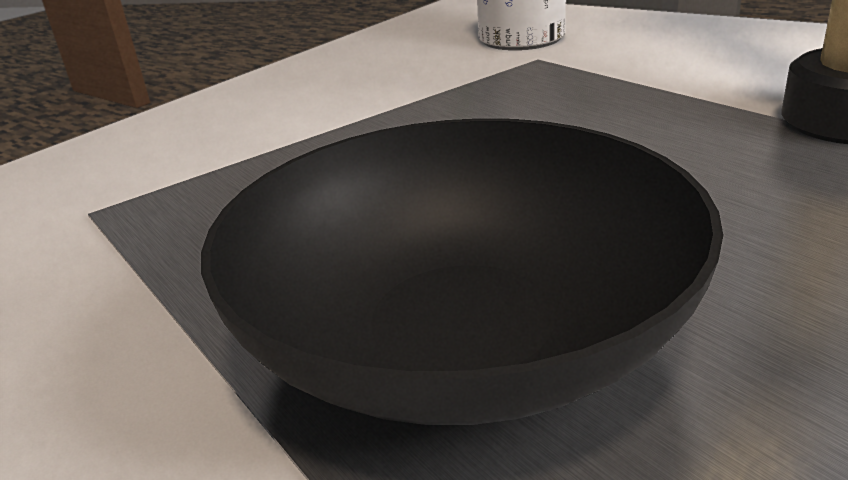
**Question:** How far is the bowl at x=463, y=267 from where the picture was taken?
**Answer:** 30.2 cm

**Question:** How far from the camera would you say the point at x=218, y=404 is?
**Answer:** 25.0 cm

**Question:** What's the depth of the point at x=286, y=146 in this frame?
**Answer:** 44.7 cm

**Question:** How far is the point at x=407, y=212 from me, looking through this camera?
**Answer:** 32.2 cm

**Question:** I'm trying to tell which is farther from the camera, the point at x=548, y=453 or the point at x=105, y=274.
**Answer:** the point at x=105, y=274

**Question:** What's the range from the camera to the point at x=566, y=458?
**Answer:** 21.4 cm

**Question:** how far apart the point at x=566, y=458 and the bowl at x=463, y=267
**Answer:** 10.7 cm

